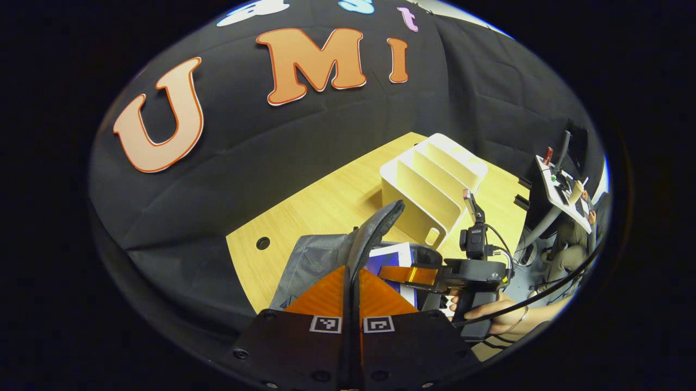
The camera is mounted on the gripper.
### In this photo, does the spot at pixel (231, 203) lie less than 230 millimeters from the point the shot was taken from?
No

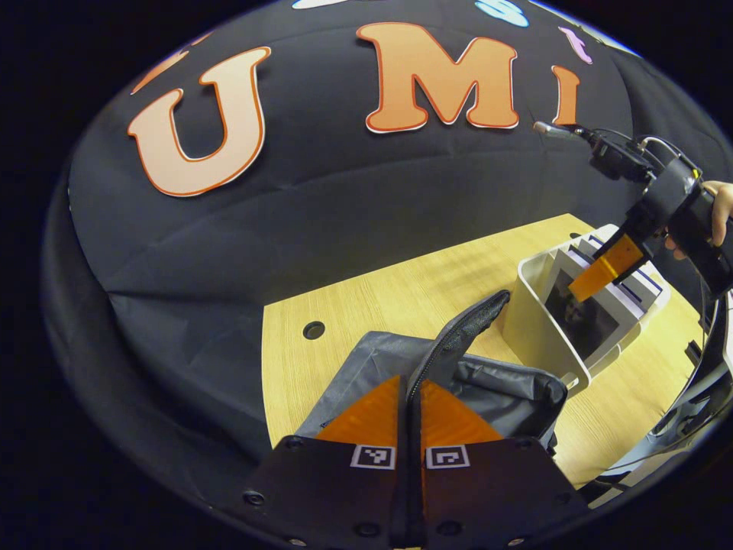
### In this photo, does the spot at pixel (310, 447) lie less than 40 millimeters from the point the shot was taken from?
No

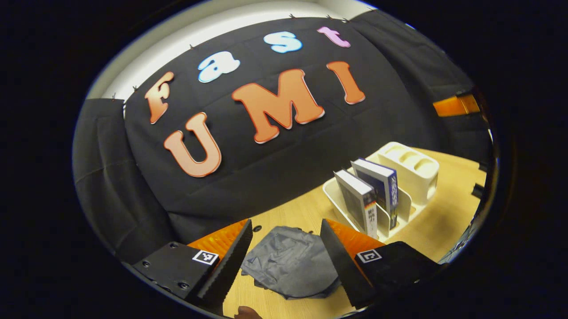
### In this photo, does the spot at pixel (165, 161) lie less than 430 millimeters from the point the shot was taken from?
No

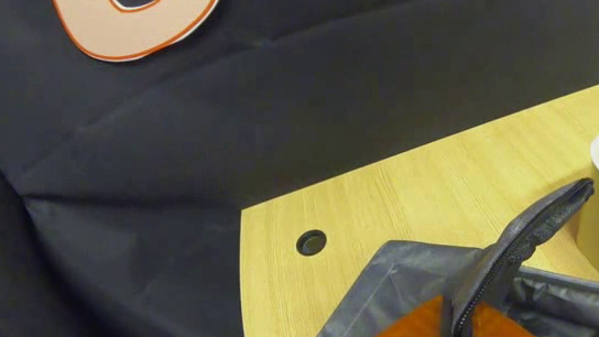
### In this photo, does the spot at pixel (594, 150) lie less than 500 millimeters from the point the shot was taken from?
Yes

